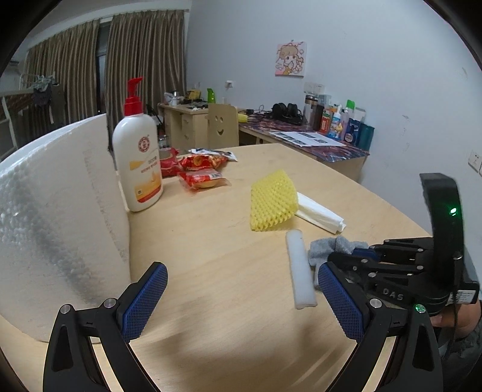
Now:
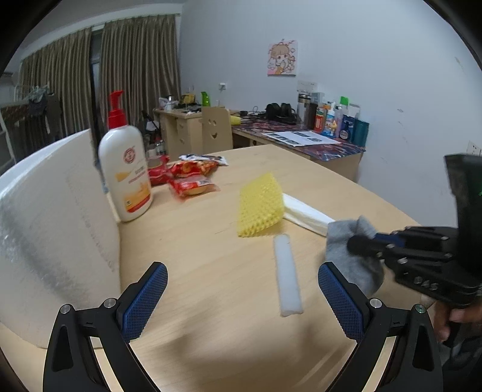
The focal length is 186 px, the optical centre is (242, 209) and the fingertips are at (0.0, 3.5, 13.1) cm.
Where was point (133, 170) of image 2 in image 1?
[147, 159]
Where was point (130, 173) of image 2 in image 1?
[144, 162]
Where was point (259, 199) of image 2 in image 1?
[272, 194]
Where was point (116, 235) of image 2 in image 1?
[126, 225]
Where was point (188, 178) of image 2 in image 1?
[199, 172]
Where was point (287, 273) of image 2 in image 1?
[301, 267]
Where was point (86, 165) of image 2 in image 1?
[101, 149]
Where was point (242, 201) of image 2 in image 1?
[255, 196]
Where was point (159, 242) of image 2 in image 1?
[171, 234]
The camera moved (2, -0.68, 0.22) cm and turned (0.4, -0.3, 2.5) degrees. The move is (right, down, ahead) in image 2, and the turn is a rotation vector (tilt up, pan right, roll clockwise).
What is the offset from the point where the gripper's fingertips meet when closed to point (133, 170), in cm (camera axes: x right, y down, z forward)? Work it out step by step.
Match in image 1: (147, 159)
Lens distortion: too large to triangulate
Depth ≈ 23.3 cm
Right of the camera ≈ -15.8 cm
Down from the camera ≈ -5.8 cm
From the fingertips = (right, down, depth) - fingertips = (-15.8, -5.8, 23.3) - (0.0, 3.5, 13.1) = (-15.8, -9.3, 10.2) cm
Between the fingers? no
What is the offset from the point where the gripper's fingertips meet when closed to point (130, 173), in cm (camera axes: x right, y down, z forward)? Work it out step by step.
Match in image 1: (144, 162)
Lens distortion: too large to triangulate
Depth ≈ 22.9 cm
Right of the camera ≈ -16.1 cm
Down from the camera ≈ -5.3 cm
From the fingertips = (right, down, depth) - fingertips = (-16.1, -5.3, 22.9) - (0.0, 3.5, 13.1) = (-16.1, -8.8, 9.8) cm
Between the fingers? no
